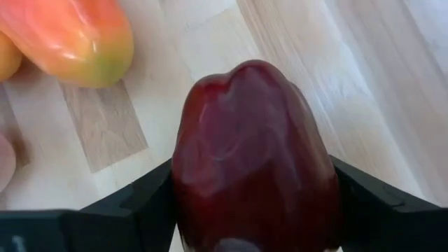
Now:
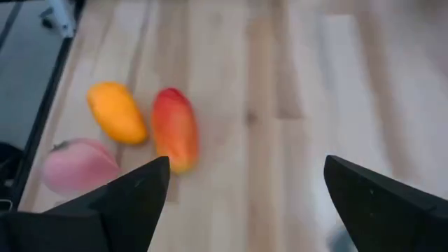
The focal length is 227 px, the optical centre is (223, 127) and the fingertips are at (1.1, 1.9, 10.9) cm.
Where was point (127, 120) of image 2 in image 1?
out of view
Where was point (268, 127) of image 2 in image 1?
out of view
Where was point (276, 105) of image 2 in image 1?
out of view
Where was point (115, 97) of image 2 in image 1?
out of view
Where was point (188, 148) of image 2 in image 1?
[94, 12]
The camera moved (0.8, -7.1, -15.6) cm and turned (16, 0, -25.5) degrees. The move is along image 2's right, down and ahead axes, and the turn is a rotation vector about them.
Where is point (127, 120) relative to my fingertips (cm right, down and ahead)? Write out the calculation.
Same point in image 1: out of view, so can't triangulate
Depth by eye ≈ 30.5 cm
Right of the camera ≈ -13.1 cm
Down from the camera ≈ -1.0 cm
Offset = (right, down, depth) − fingertips = (-13.1, -1.0, 30.5) − (1.1, 1.9, 10.9) = (-14.2, -2.9, 19.6) cm
Would the fingertips close on that exact spot? no
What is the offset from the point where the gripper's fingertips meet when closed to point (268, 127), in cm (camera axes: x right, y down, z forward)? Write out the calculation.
Same point in image 1: out of view, so can't triangulate
Depth by eye ≈ 32.4 cm
Right of the camera = (x − centre x) × depth / focal length = (268 − 223) × 32.4 / 227 = 6.4 cm
Down from the camera = (y − centre y) × depth / focal length = (127 − 127) × 32.4 / 227 = 0.0 cm
Offset = (right, down, depth) − fingertips = (6.4, 0.0, 32.4) − (1.1, 1.9, 10.9) = (5.3, -1.9, 21.5) cm
Would the fingertips close on that exact spot? no
